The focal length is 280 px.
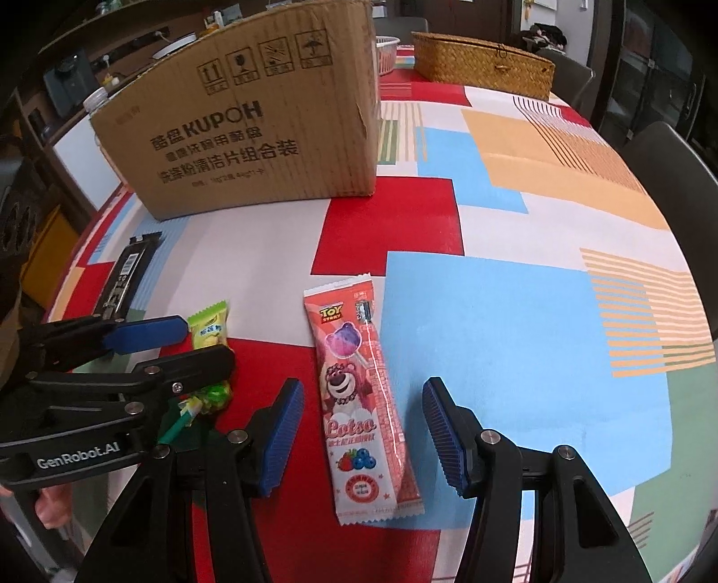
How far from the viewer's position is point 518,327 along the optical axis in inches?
5.59

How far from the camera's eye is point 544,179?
205mm

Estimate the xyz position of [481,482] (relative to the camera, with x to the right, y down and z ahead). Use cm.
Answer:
(3.4, 5.0, 6.3)

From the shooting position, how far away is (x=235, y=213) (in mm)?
213

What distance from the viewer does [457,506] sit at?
4.00 inches

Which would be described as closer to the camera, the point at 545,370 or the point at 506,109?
the point at 545,370

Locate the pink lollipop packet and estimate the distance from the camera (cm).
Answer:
(359, 395), 12.3 cm

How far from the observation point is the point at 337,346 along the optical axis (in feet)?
0.444

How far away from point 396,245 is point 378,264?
0.76 inches

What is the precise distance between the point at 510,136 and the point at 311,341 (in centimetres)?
31.7

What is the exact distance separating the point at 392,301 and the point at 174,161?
204 mm

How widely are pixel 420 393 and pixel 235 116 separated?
200 millimetres

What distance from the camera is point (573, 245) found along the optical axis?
0.165 meters

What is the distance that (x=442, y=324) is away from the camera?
5.82 inches

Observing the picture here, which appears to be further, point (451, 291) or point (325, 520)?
point (451, 291)

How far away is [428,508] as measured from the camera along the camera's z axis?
0.103 m

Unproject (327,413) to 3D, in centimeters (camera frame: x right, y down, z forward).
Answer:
(-1.7, 4.9, 12.2)
